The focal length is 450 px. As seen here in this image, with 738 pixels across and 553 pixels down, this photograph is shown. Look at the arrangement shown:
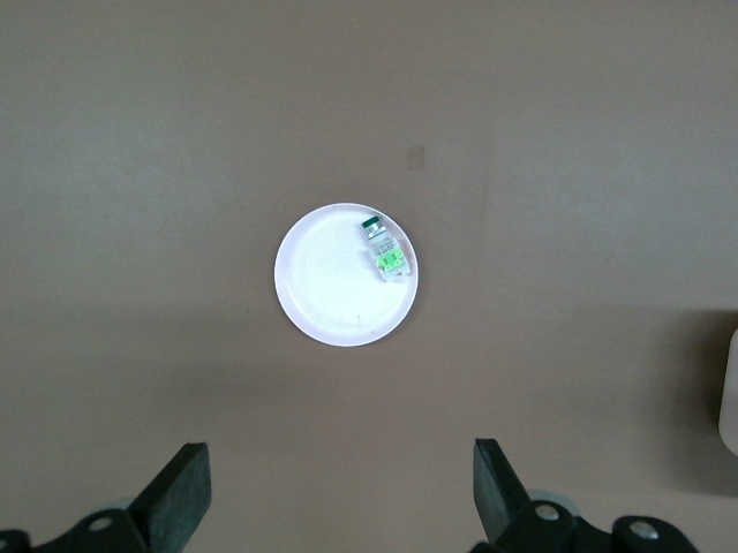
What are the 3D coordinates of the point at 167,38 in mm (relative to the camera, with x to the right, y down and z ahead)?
(-263, -311, 567)

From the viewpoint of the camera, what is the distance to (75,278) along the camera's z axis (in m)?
0.59

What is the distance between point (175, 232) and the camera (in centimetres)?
58.8

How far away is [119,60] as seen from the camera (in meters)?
0.57

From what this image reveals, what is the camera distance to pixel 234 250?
0.59m

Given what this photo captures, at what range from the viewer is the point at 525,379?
59.7 cm

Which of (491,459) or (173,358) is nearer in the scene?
(491,459)

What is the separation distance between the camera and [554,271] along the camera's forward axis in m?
0.58

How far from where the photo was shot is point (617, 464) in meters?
0.60

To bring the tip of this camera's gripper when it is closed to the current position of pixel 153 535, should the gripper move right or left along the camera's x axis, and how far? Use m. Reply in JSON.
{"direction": "left", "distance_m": 0.045}

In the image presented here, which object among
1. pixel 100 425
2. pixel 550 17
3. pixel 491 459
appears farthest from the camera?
pixel 100 425

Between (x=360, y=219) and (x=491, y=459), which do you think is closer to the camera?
(x=491, y=459)

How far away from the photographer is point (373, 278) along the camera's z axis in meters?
0.59

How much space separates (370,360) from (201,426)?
0.25 meters

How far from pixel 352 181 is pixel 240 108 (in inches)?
6.76

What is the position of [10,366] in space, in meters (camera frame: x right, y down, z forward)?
(-0.495, 0.117, 0.606)

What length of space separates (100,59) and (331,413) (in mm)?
552

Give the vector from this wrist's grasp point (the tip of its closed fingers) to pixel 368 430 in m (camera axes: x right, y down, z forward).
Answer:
(0.004, 0.140, 0.442)

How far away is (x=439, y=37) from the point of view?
0.56 m

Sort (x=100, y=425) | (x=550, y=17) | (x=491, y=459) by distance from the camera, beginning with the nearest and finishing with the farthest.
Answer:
1. (x=491, y=459)
2. (x=550, y=17)
3. (x=100, y=425)

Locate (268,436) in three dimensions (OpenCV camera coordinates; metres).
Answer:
(-0.143, 0.212, 0.609)

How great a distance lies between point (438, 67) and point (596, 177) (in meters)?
0.25

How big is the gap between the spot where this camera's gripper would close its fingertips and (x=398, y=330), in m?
0.43

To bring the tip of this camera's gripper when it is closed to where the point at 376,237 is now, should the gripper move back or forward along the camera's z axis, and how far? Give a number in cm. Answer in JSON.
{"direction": "forward", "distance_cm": 39.7}

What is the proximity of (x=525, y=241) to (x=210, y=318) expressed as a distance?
1.406 feet

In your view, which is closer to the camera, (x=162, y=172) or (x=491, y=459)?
(x=491, y=459)

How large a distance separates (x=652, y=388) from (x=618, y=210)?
244 millimetres
